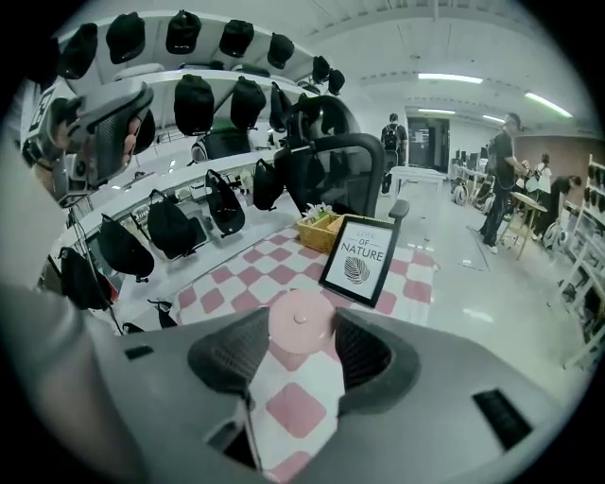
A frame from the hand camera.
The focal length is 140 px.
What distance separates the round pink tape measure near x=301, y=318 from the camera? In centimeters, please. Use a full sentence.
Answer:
The round pink tape measure near x=301, y=318 is at a depth of 10.7 cm.
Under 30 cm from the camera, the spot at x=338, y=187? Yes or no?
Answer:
no
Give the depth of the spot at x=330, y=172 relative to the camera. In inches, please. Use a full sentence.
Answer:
In camera coordinates, the spot at x=330, y=172 has a depth of 19.0 in.
